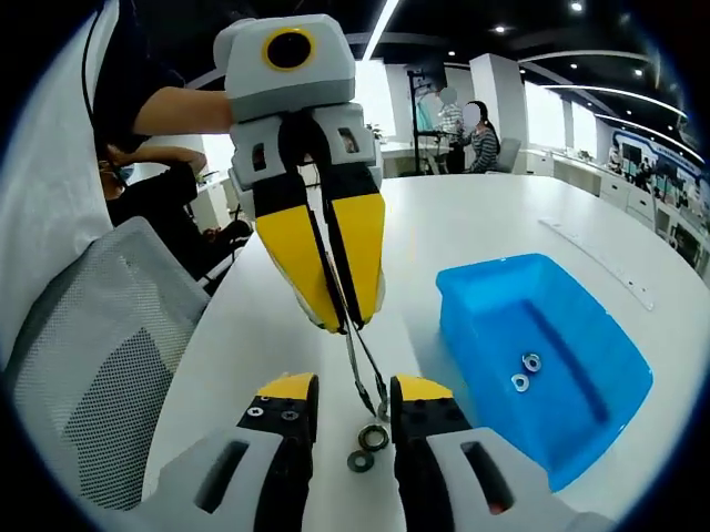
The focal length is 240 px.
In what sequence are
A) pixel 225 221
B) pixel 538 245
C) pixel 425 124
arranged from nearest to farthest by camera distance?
pixel 538 245 → pixel 425 124 → pixel 225 221

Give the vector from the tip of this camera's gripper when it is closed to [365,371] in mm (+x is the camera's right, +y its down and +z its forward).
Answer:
(3, 14, 38)

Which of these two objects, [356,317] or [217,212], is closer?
[356,317]

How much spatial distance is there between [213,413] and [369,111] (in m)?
4.45

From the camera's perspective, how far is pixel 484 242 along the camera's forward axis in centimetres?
30.4

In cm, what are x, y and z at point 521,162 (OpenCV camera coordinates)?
(269.7, -177.3, 281.7)

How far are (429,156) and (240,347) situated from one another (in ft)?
7.63

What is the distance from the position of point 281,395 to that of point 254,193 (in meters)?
0.09

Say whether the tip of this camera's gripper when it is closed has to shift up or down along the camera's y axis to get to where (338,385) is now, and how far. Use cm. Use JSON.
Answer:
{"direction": "down", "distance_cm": 2.1}

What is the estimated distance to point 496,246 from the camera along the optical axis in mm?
291

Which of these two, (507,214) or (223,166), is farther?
(223,166)

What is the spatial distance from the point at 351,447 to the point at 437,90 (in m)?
2.04

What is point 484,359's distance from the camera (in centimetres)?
11.3

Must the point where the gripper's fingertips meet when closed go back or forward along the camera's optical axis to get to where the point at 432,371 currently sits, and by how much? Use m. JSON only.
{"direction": "forward", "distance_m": 0.029}

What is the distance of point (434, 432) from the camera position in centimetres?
6.1

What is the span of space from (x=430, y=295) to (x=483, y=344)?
0.377ft

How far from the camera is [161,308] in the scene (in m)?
0.21

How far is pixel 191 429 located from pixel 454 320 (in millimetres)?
221

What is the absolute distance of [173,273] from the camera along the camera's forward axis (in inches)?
9.21

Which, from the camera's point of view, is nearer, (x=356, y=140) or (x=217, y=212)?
(x=356, y=140)

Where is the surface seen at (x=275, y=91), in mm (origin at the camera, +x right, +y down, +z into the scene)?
(-45, -100, 96)

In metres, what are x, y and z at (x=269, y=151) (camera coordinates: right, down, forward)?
(-0.043, -0.059, 0.099)

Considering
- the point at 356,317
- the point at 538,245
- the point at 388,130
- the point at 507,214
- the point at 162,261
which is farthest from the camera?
the point at 388,130

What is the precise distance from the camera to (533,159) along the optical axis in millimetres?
2280

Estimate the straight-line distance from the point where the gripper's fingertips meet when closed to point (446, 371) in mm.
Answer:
69

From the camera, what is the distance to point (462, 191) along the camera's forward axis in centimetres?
54.3

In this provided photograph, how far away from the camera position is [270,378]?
0.17 meters
